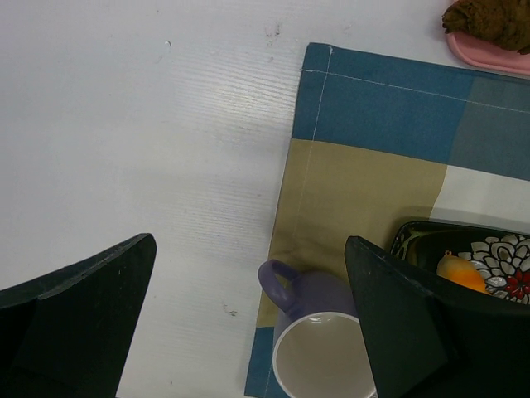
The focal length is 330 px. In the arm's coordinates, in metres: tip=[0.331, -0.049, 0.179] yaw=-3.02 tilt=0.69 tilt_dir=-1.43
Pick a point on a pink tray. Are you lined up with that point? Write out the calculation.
Pink tray: pixel (481, 54)
Spot straight below the gripper: (260, 189)
Offset right in the image ≈ 0.183 m
Offset up in the image ≈ 0.116 m
Image right, in the arm's axes = (cos(yaw), sin(yaw)) = (cos(-3.02), sin(-3.02)) = (-0.993, -0.121)
Image up, in the arm's axes = (-sin(yaw), cos(yaw)) = (0.121, -0.993)
Move = offset right × image right + offset up × image up = 0.183 × (-0.993, -0.121) + 0.116 × (0.121, -0.993) = (-0.168, -0.137) m
Target = tip + move = (0.331, -0.049) + (-0.168, -0.137) = (0.163, -0.186) m
Length of the move = √((-0.168)² + (-0.137)²) = 0.217 m
Lined up (within 0.02 m)? 0.217 ≥ 0.02, so no
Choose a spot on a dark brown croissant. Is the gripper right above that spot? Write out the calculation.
Dark brown croissant: pixel (499, 22)
Spot straight below the gripper: (260, 189)
Offset right in the image ≈ 0.174 m
Offset up in the image ≈ 0.130 m
Image right, in the arm's axes = (cos(yaw), sin(yaw)) = (cos(-3.02), sin(-3.02)) = (-0.993, -0.121)
Image up, in the arm's axes = (-sin(yaw), cos(yaw)) = (0.121, -0.993)
Move = offset right × image right + offset up × image up = 0.174 × (-0.993, -0.121) + 0.130 × (0.121, -0.993) = (-0.157, -0.150) m
Target = tip + move = (0.331, -0.049) + (-0.157, -0.150) = (0.174, -0.199) m
Length of the move = √((-0.157)² + (-0.150)²) = 0.217 m
Lined up (within 0.02 m)? 0.217 ≥ 0.02, so no
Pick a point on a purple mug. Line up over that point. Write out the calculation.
Purple mug: pixel (319, 354)
Spot straight below the gripper: (260, 189)
Offset right in the image ≈ 0.052 m
Offset up in the image ≈ -0.130 m
Image right, in the arm's axes = (cos(yaw), sin(yaw)) = (cos(-3.02), sin(-3.02)) = (-0.993, -0.121)
Image up, in the arm's axes = (-sin(yaw), cos(yaw)) = (0.121, -0.993)
Move = offset right × image right + offset up × image up = 0.052 × (-0.993, -0.121) + (-0.130) × (0.121, -0.993) = (-0.067, 0.123) m
Target = tip + move = (0.331, -0.049) + (-0.067, 0.123) = (0.264, 0.074) m
Length of the move = √((-0.067)² + 0.123²) = 0.140 m
Lined up already (within 0.02 m)? 0.140 ≥ 0.02, so no
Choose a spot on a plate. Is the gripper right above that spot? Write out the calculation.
Plate: pixel (499, 253)
Spot straight below the gripper: (260, 189)
Offset right in the image ≈ 0.223 m
Offset up in the image ≈ -0.056 m
Image right, in the arm's axes = (cos(yaw), sin(yaw)) = (cos(-3.02), sin(-3.02)) = (-0.993, -0.121)
Image up, in the arm's axes = (-sin(yaw), cos(yaw)) = (0.121, -0.993)
Move = offset right × image right + offset up × image up = 0.223 × (-0.993, -0.121) + (-0.056) × (0.121, -0.993) = (-0.228, 0.029) m
Target = tip + move = (0.331, -0.049) + (-0.228, 0.029) = (0.103, -0.020) m
Length of the move = √((-0.228)² + 0.029²) = 0.230 m
Lined up (within 0.02 m)? 0.230 ≥ 0.02, so no
